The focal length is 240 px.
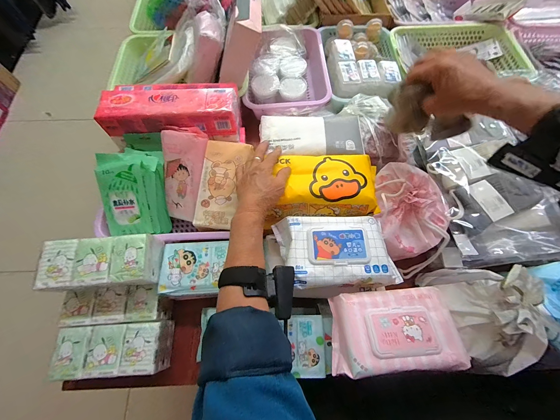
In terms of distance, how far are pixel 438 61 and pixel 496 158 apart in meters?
0.148

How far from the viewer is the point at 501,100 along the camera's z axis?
0.937 feet

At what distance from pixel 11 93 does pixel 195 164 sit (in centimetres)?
180.3

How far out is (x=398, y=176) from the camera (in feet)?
1.444

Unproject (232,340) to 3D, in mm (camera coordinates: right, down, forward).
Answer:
(-48, 133, 244)

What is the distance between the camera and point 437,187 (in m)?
0.465

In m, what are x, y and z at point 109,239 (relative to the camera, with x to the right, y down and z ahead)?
(-0.274, 0.048, 0.383)

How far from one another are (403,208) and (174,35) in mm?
707

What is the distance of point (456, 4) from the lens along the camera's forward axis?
2.735 ft

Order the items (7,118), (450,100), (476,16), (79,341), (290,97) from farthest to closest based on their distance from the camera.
1. (7,118)
2. (476,16)
3. (290,97)
4. (79,341)
5. (450,100)

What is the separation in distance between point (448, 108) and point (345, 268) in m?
0.272

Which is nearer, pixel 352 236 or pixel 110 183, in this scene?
pixel 352 236

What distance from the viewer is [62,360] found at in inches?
14.62

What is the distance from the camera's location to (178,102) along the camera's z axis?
47.6cm

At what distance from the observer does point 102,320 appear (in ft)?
1.318

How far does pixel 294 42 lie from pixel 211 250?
603mm

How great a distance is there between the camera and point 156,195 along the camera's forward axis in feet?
1.531

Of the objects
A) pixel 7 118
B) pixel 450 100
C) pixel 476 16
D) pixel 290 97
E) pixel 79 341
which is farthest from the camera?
pixel 7 118

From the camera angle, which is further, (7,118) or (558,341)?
(7,118)

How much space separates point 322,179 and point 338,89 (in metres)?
0.337

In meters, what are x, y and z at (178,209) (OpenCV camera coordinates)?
(-0.212, -0.002, 0.495)

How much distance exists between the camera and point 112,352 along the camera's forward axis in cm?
38.1
